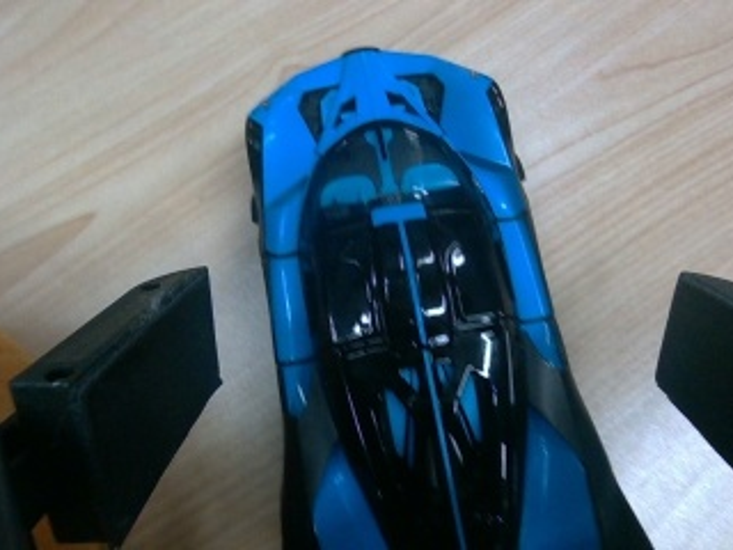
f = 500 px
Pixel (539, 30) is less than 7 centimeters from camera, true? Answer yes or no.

no

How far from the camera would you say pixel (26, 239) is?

approx. 14.8 centimeters

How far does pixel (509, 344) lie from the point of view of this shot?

approx. 9.8 centimeters

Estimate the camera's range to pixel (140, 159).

approx. 15.3 centimeters

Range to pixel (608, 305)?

approx. 13.1 centimeters

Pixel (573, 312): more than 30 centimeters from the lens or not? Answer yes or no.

no

